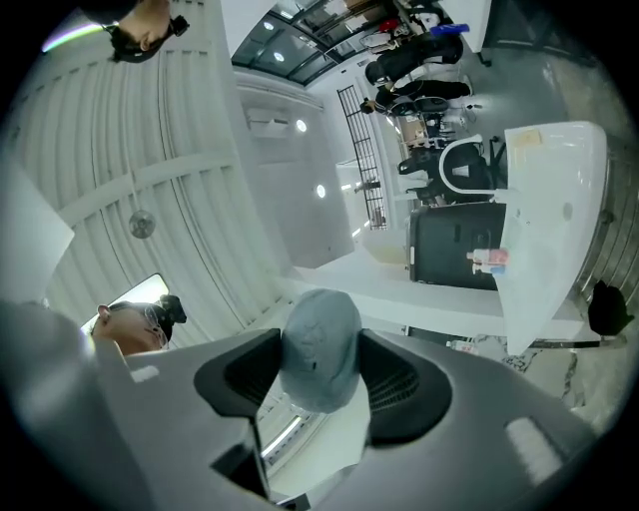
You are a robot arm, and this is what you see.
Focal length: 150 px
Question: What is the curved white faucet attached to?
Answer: The curved white faucet is attached to the white sink or counter.

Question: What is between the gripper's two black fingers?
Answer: A rounded grey object is held between the fingers.

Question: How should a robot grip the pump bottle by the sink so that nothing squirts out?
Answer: Hold it gently around its body and avoid pressing down on the pump top.

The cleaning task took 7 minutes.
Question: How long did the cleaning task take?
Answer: The cleaning task took 7 minutes.

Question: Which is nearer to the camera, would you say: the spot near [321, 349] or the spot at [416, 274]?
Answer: The spot near [321, 349].

